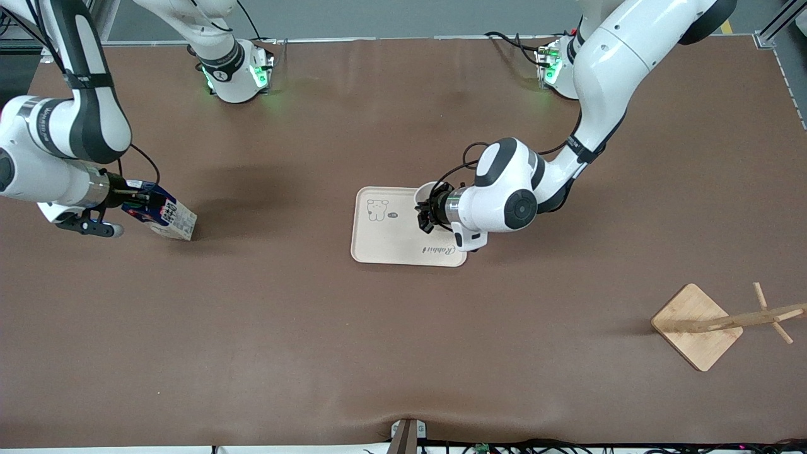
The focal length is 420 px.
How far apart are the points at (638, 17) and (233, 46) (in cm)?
99.6
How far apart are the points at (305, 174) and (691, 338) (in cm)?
108.0
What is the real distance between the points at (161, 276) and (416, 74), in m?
0.933
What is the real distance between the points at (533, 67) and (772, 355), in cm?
98.6
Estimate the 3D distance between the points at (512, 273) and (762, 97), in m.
0.976
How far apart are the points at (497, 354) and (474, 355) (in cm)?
5.6
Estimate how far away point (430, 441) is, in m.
0.943
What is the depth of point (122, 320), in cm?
106.1
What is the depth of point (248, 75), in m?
1.231
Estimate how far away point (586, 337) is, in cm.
101.9
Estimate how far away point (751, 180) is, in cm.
116.6
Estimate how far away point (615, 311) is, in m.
1.041
